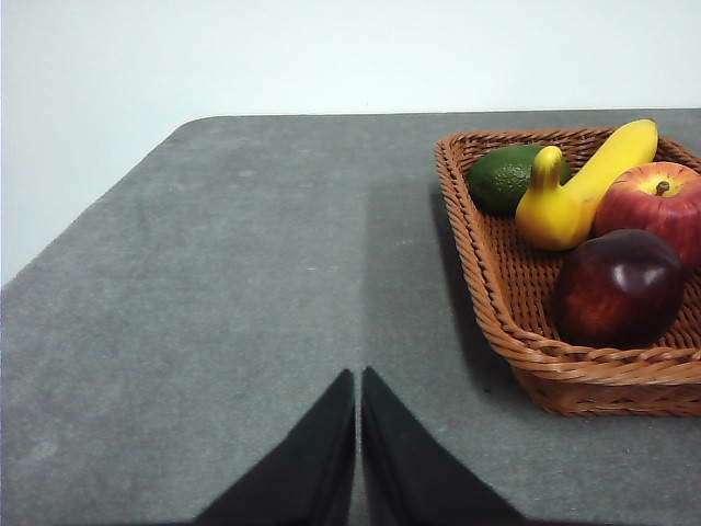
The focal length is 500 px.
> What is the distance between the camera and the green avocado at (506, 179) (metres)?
Its depth is about 0.387 metres.
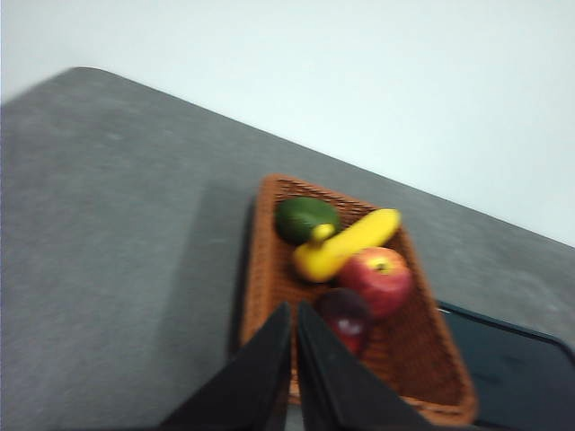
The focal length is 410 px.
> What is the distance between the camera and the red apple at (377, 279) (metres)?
Its depth is about 0.386 metres.
